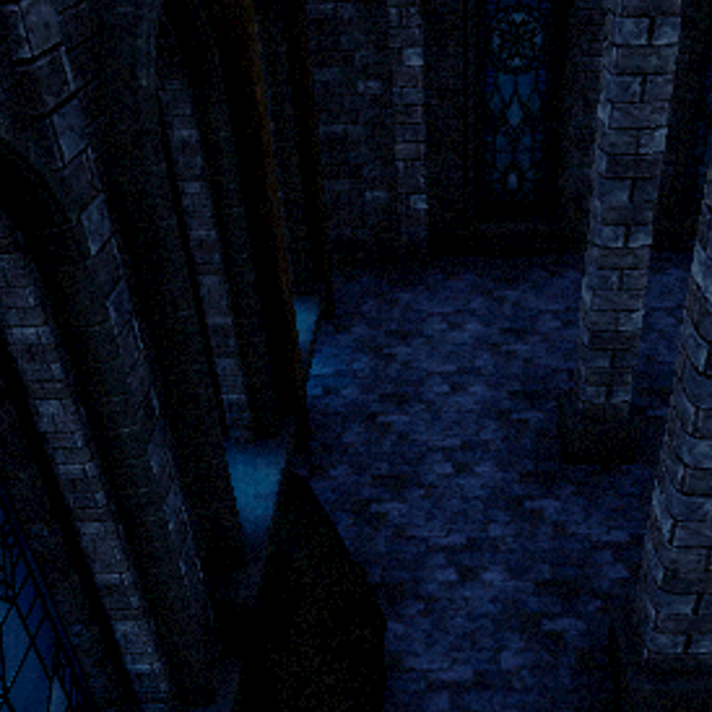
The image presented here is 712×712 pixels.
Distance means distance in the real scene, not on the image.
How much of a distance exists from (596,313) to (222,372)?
3431 mm

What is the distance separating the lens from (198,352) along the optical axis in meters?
5.60

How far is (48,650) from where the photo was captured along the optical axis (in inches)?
186

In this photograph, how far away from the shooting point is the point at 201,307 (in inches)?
291

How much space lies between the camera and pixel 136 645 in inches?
199

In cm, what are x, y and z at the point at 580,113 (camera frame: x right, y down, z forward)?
(315, -330, 1157)

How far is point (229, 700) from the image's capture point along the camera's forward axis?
5.57 m

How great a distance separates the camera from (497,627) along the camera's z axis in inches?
260

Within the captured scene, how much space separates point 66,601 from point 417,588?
319 centimetres

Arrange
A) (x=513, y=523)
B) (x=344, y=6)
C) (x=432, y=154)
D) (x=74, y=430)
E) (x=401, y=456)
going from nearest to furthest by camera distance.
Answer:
1. (x=74, y=430)
2. (x=513, y=523)
3. (x=401, y=456)
4. (x=344, y=6)
5. (x=432, y=154)

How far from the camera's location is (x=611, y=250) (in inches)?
283

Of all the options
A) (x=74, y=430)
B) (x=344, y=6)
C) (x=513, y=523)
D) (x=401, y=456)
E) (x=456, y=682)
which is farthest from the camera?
(x=344, y=6)

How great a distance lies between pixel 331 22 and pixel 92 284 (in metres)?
8.18

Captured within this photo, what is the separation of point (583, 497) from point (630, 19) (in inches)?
166

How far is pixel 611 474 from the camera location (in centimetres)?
816

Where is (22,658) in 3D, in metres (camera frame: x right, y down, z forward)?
(-1.75, 1.62, 4.45)

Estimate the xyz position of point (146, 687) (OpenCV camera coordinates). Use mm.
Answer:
(-1308, 2124, 5256)

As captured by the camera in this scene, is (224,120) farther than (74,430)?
Yes

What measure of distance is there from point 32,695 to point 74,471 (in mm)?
1289

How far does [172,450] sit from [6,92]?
2.67 m

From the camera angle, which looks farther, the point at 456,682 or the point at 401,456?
the point at 401,456

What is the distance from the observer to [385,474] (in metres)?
8.46
